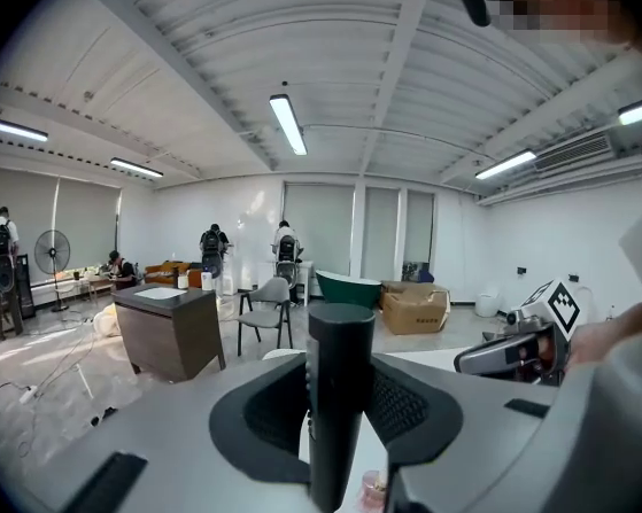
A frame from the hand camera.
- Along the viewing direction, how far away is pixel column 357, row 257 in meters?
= 3.78
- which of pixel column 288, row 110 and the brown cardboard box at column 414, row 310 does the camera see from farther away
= brown cardboard box at column 414, row 310
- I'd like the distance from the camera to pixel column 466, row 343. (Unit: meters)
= 1.80
